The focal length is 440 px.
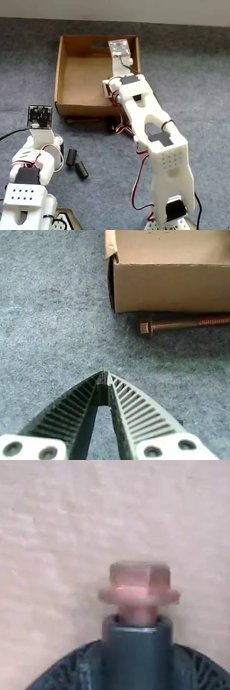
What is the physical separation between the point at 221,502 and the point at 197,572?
0.023 meters

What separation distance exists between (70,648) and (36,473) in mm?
57

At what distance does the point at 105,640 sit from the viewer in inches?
4.50

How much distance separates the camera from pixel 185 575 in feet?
0.434

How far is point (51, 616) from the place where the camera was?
138 millimetres

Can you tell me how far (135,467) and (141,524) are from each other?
0.061 feet

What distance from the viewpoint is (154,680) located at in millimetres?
111

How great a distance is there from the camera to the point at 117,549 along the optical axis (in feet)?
0.449

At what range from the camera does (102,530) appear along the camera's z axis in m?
0.139

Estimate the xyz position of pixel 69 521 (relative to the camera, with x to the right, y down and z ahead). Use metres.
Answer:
(-0.014, -0.017, 0.141)

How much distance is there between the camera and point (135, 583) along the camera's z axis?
0.357ft

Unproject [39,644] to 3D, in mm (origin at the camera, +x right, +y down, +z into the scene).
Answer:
(-22, 21, 138)

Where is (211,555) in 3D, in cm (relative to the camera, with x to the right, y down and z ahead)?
(2.9, -0.6, 13.1)

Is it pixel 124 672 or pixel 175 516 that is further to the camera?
pixel 175 516

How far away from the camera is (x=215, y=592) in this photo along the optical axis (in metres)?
0.130

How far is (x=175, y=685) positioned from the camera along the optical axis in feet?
0.376

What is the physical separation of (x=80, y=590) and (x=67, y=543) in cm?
1.5

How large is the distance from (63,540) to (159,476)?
1.43 inches

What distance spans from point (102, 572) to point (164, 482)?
34 millimetres

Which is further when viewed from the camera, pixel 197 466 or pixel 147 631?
pixel 197 466
